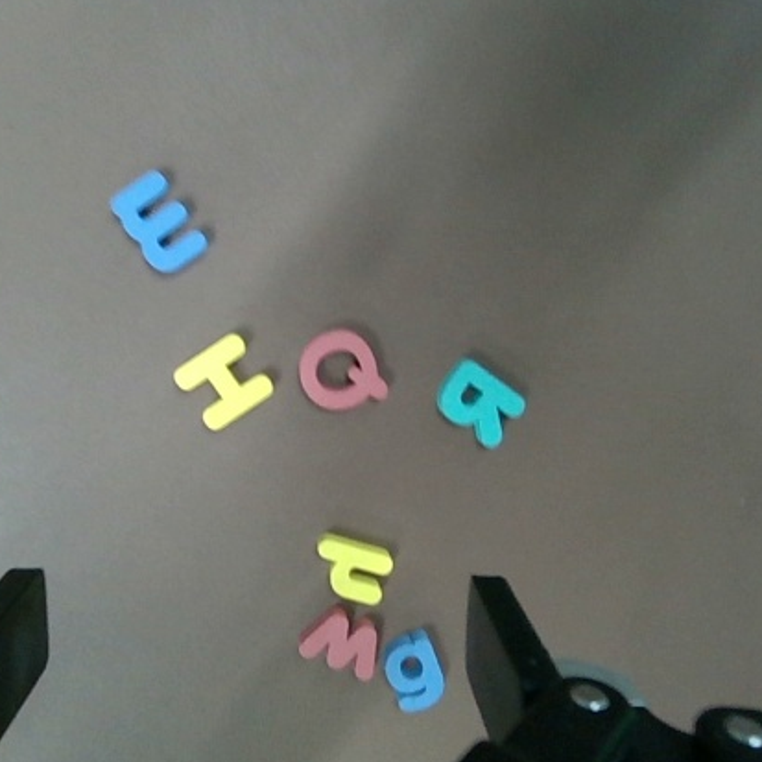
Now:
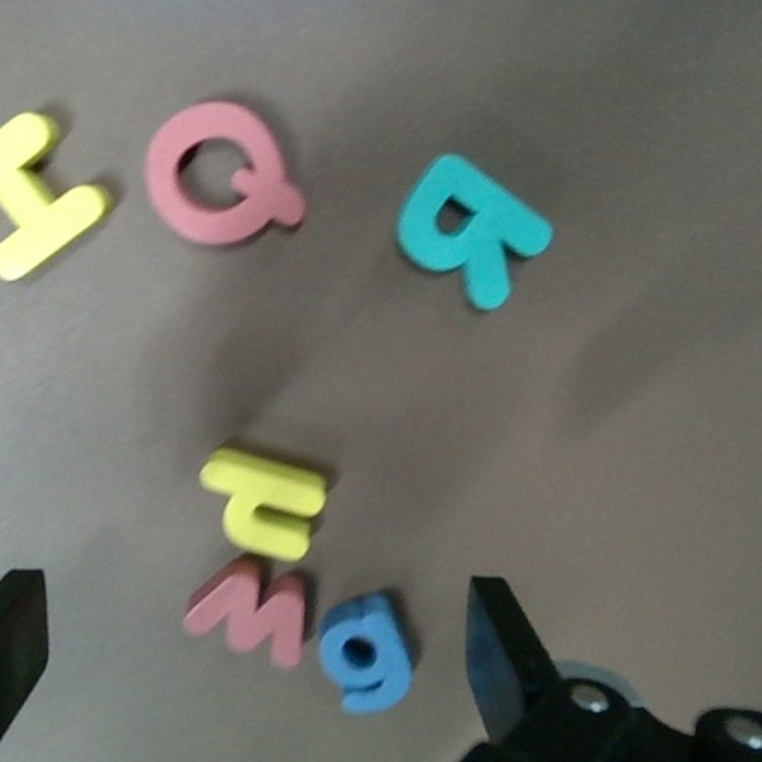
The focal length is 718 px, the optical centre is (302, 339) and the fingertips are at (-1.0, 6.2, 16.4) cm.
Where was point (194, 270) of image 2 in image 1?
[321, 425]
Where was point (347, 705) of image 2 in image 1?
[402, 706]
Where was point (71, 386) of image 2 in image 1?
[245, 494]
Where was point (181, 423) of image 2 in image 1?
[308, 517]
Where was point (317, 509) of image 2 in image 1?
[387, 570]
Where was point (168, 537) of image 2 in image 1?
[295, 591]
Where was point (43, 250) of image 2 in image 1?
[234, 412]
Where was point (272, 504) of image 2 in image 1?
[360, 568]
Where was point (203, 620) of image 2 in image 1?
[313, 647]
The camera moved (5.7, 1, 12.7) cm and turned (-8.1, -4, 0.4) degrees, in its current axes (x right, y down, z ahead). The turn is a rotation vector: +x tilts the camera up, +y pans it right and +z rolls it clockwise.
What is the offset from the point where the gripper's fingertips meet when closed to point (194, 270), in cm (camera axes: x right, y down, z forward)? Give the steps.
In image 1: (321, 425)
Lens distortion: small
Corrected for the turn = (321, 425) rotated by (8.1, 4, -0.4) degrees = (371, 323)
Shift in x = 371 - 194 = 177 px
Pixels from centre = 371 - 302 = 69 px
Depth = (focal length * move right - pixels from centre * move ahead) / shift = (718 * 5.7 - 69 * 12.7) / 177 = (4092.6 - 876.3) / 177 = 3216.3 / 177 = 18.2 cm
Right of the camera = (x - centre x) * depth / focal length = (194 - 302) * 18.2 / 718 = -2.7 cm
Down from the camera = (y - centre y) * depth / focal length = (270 - 339) * 18.2 / 718 = -1.7 cm
Offset = (right, down, depth) - fingertips = (-2.7, -1.7, 18.2) - (-1.0, 6.2, 16.4) = (-1.7, -7.9, 1.8) cm
Between the fingers? no
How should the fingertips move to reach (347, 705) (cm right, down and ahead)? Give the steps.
In image 1: (402, 706)
Lens distortion: small
Corrected for the turn = (402, 706) rotated by (8.1, 4, -0.4) degrees = (448, 588)
Shift in y = 588 - 705 = -117 px
Pixels from centre = 588 - 339 = 249 px
Depth = (focal length * move down - pixels from centre * move ahead) / shift = (718 * 1 - 249 * 12.7) / (-117) = (718 - 3162.3) / (-117) = -2444.3 / (-117) = 20.9 cm
Right of the camera = (x - centre x) * depth / focal length = (347 - 302) * 20.9 / 718 = 1.3 cm
Down from the camera = (y - centre y) * depth / focal length = (705 - 339) * 20.9 / 718 = 10.7 cm
Offset = (right, down, depth) - fingertips = (1.3, 10.7, 20.9) - (-1.0, 6.2, 16.4) = (2.3, 4.5, 4.5) cm
Between the fingers? no
